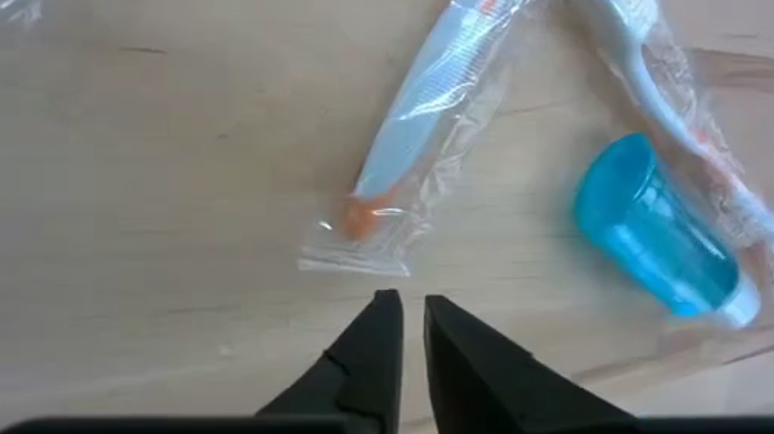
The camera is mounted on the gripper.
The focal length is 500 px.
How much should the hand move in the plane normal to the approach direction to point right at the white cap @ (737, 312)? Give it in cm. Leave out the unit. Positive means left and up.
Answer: [-12.1, -3.3]
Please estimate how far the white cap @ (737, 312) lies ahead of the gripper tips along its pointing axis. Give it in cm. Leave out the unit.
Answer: 5.8
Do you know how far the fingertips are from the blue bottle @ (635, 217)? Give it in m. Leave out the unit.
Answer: 0.080
